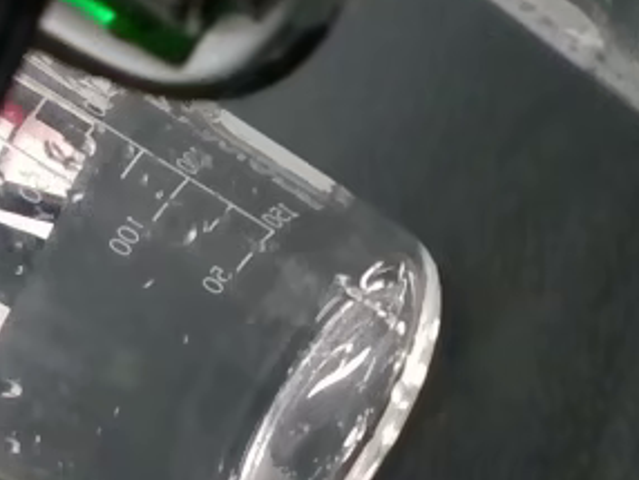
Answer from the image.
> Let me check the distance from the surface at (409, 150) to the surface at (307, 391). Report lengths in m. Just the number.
0.076
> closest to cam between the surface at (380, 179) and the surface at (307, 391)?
surface at (307, 391)
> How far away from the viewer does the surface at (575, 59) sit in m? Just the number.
0.133
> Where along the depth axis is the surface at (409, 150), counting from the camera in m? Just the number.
0.253
